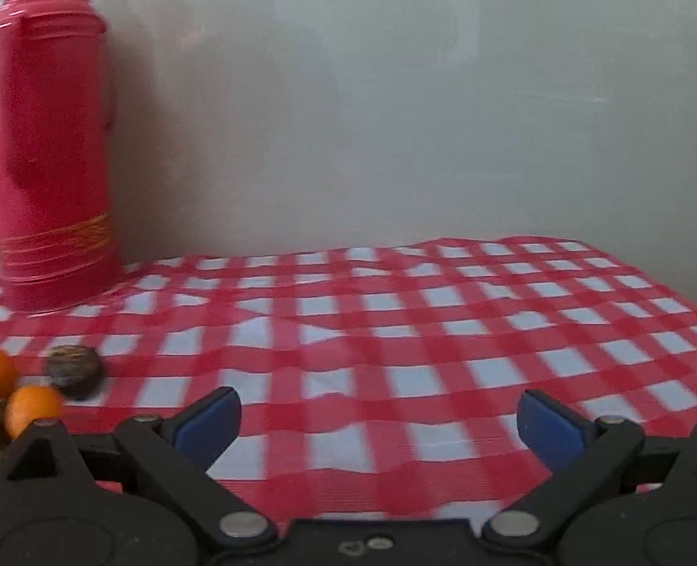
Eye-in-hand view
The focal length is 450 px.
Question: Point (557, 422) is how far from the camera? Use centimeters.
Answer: Close to 10.2 centimeters.

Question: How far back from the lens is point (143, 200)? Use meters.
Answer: 0.522 meters or so.

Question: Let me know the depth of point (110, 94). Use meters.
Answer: Its depth is about 0.450 meters.

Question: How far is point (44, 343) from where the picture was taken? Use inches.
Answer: That's 13.1 inches.

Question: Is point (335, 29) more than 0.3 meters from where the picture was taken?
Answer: yes

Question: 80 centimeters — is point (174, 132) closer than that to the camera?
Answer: yes

